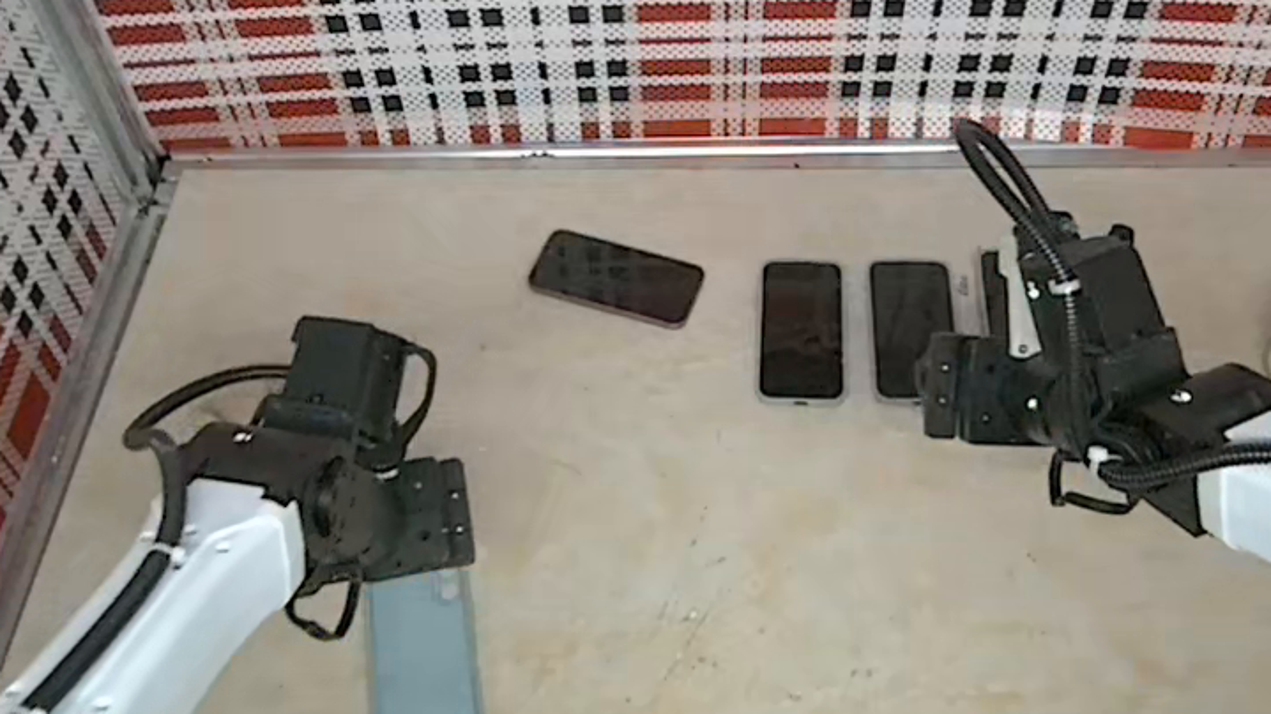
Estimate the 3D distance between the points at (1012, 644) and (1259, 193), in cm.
54.3
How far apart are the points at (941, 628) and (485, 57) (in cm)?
65.4
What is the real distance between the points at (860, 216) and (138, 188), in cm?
69.6
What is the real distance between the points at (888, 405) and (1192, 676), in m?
0.297
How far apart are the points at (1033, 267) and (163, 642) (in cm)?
46.5
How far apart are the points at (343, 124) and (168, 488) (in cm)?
73.1
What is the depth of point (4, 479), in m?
1.047
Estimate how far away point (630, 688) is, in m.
0.911
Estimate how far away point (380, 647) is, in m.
0.924
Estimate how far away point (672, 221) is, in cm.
117.9
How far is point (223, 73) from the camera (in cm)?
120.3
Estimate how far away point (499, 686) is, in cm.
91.2
